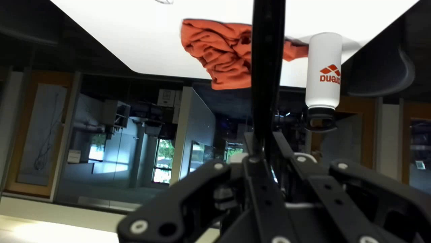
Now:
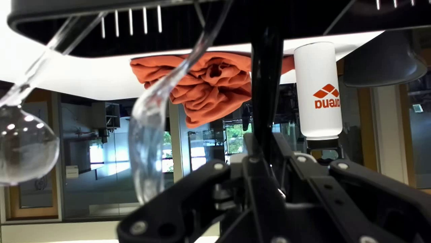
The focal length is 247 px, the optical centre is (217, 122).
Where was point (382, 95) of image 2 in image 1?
[385, 141]
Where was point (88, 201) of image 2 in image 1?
[80, 191]
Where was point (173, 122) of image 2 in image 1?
[180, 131]
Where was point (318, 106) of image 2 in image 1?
[322, 79]
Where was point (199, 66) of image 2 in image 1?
[234, 34]
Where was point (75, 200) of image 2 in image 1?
[70, 187]
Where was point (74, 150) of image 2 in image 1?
[81, 138]
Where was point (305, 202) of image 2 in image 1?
on the gripper
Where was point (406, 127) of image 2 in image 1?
[406, 177]
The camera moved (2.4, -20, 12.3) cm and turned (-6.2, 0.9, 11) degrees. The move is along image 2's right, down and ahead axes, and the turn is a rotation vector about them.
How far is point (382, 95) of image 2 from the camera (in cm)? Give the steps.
In image 1: (385, 141)
Lens distortion: small
Without the rotation = (385, 141) rotated by (6.2, -0.9, -11) degrees = (378, 83)
Shift in y = 83 - 95 = -12 px
Pixels from centre = 83 - 122 = -39 px
Depth = (focal length * move down - pixels from centre * move ahead) / shift = (247 * (-20) - (-39) * 12.3) / (-12) = (-4940 - (-479.7)) / (-12) = -4460.3 / (-12) = 371.7 cm
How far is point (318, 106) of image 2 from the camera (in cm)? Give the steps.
In image 1: (322, 79)
Lens distortion: small
Without the rotation = (322, 79) rotated by (6.2, -0.9, -11) degrees = (308, 32)
Shift in y = 32 - 106 = -74 px
Pixels from centre = 32 - 122 = -90 px
Depth = (focal length * move down - pixels from centre * move ahead) / shift = (247 * (-20) - (-90) * 12.3) / (-74) = (-4940 - (-1107)) / (-74) = -3833 / (-74) = 51.8 cm
